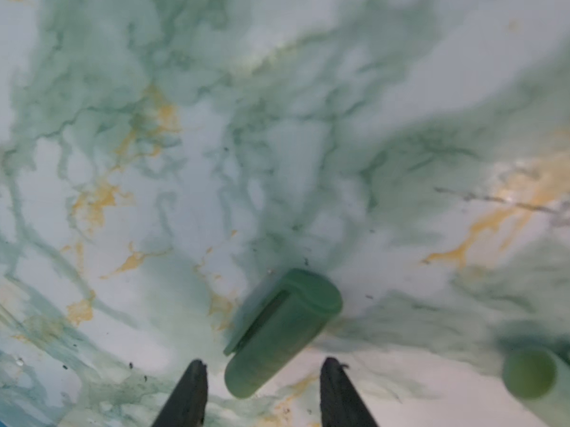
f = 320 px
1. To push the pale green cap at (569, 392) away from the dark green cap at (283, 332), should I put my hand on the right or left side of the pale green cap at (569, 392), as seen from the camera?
left
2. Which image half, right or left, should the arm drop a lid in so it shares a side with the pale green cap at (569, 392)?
right
